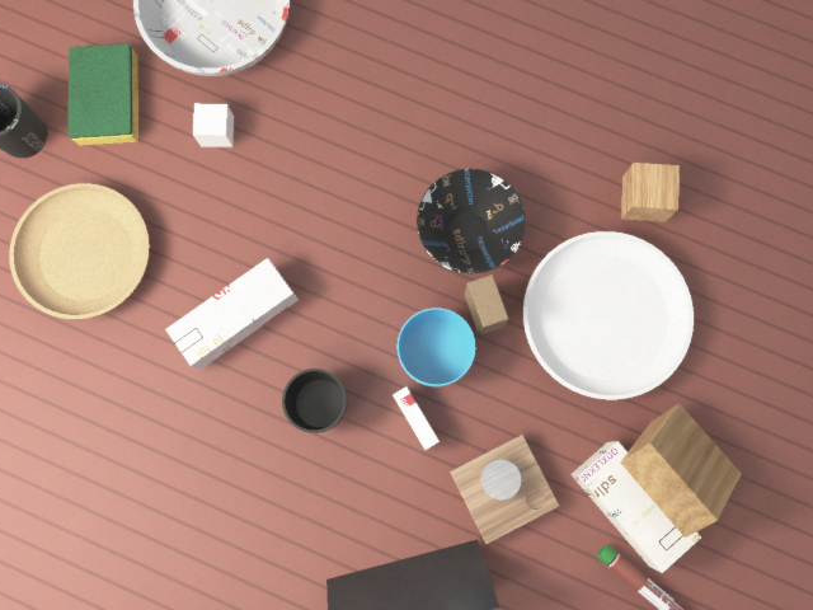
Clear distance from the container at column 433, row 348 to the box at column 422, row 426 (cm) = 0.8
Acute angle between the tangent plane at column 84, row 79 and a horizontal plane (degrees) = 0
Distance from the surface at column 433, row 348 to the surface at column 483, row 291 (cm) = 7.6
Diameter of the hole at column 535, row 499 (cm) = 1.7
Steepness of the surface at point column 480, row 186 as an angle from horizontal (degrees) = 53
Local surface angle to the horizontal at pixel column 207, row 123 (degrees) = 0
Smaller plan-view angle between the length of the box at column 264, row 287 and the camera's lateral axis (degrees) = 36
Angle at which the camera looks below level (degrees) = 80
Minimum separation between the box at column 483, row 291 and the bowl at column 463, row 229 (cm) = 0.6
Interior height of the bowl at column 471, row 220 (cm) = 3.7
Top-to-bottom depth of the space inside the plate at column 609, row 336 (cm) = 1.5
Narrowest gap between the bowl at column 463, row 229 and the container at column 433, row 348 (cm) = 3.5
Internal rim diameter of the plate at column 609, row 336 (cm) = 14.3
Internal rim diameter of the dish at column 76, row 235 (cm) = 11.7
